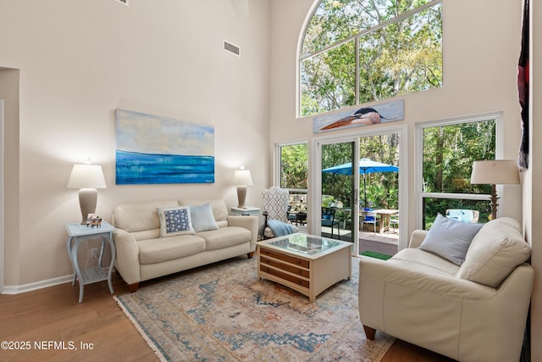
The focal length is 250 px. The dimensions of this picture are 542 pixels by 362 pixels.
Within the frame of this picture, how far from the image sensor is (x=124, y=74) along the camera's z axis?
11.4ft

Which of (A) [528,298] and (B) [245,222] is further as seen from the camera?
(B) [245,222]

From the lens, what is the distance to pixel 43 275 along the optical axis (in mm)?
2912

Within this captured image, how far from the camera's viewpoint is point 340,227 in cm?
439

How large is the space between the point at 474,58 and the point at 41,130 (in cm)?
510

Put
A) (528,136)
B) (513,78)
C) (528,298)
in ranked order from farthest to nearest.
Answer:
(513,78)
(528,136)
(528,298)

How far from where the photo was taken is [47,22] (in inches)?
114

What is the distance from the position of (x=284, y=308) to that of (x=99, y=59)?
147 inches

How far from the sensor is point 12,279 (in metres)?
2.78

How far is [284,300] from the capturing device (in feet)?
8.46

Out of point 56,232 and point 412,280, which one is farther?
point 56,232

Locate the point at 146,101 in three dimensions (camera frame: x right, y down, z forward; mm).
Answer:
(-1813, -1163, 3707)

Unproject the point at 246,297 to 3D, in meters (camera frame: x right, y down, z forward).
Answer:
(-0.26, 1.21, 2.63)

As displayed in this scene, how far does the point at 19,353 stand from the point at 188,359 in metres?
1.23

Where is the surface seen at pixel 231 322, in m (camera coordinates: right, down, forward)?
(-0.34, 1.22, 2.19)

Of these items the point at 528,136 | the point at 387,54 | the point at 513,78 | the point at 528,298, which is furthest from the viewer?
the point at 387,54

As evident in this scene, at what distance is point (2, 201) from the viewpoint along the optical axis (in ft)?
9.09

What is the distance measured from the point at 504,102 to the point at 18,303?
18.1ft

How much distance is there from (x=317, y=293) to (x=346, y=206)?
2.03 metres

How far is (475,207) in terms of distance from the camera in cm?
310

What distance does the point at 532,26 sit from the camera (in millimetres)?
1477

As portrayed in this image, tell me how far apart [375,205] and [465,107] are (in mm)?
1778
